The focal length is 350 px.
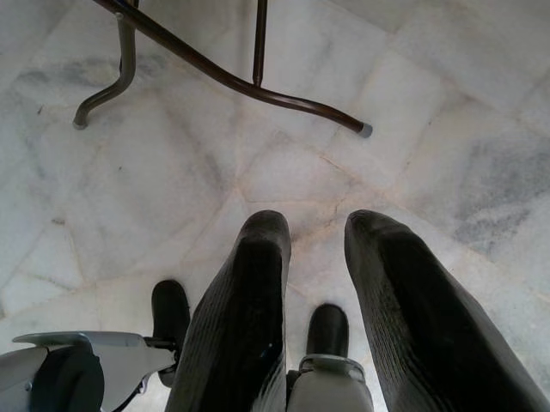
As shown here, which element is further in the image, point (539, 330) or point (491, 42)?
point (491, 42)

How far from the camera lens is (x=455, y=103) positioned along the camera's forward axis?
0.677 m

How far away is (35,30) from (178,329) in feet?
2.785

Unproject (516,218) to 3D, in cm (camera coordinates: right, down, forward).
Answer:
(43.9, 2.5, 62.5)

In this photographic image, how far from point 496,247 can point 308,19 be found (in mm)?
595

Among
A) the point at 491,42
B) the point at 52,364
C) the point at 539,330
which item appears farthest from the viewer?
the point at 491,42

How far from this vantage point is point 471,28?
0.701 m

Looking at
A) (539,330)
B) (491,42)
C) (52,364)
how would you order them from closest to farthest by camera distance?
(52,364), (539,330), (491,42)

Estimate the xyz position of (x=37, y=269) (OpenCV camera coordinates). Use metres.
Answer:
(-0.514, 0.143, 0.754)

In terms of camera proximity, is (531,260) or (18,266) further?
(18,266)

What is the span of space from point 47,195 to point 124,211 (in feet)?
0.652

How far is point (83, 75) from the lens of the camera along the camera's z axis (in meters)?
0.832

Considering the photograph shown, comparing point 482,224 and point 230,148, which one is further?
point 230,148

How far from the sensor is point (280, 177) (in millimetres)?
700

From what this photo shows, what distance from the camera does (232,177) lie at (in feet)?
2.348

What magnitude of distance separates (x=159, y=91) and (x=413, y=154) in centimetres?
56.2

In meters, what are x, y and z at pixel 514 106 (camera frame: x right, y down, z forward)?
(0.462, -0.188, 0.661)

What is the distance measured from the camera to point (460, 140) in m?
0.663

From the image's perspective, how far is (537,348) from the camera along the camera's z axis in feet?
1.930

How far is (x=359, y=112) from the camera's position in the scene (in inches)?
27.54

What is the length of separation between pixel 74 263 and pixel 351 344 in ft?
1.945

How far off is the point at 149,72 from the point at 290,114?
0.349 m

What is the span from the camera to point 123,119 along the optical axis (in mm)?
782
